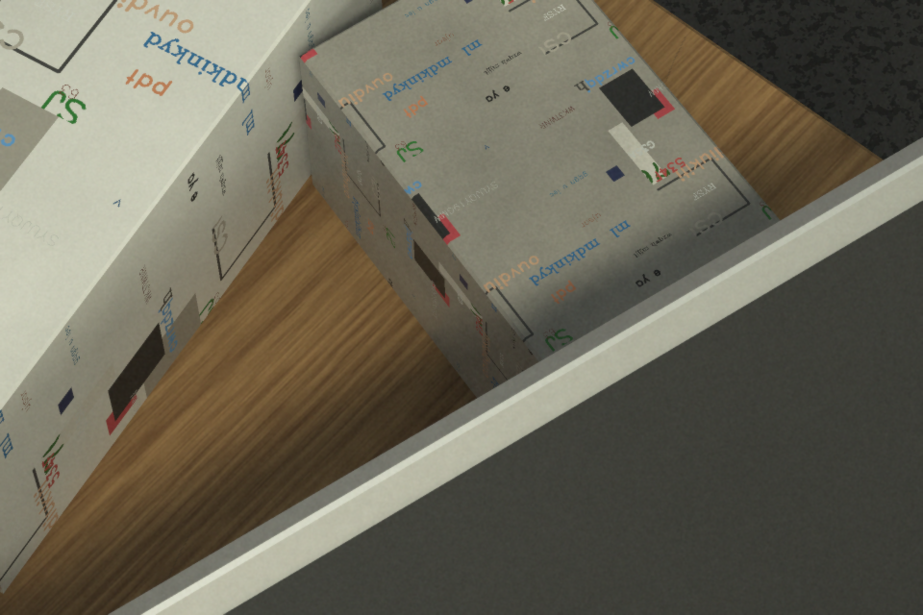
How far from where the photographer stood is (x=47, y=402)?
777 millimetres

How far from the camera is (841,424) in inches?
26.71

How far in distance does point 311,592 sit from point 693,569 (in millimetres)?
89

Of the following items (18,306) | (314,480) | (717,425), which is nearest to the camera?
(717,425)

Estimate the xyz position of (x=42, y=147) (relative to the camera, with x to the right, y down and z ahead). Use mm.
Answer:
(-103, -39, 788)

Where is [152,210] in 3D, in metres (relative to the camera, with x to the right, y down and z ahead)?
(-0.075, -0.024, 0.780)

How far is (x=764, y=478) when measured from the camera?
67.4 centimetres

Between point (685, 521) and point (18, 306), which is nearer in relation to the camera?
point (685, 521)

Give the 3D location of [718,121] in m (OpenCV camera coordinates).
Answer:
(0.070, -0.051, 0.877)

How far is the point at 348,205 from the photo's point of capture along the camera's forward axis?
84.7 cm

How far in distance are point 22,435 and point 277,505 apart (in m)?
0.079

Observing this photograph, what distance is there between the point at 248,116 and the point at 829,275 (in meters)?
0.199

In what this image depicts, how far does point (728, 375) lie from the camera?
2.166ft

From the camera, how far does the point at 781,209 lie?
863 millimetres

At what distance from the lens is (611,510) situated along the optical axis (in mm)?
658

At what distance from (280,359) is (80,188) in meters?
0.087

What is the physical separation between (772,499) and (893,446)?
0.101ft

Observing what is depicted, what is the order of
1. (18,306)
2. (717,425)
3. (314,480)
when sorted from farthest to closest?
1. (314,480)
2. (18,306)
3. (717,425)

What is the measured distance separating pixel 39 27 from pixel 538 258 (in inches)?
5.50

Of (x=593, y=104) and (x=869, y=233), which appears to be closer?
(x=869, y=233)

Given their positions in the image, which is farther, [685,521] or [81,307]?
[81,307]

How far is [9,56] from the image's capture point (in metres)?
0.801

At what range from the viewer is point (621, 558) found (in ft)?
2.179
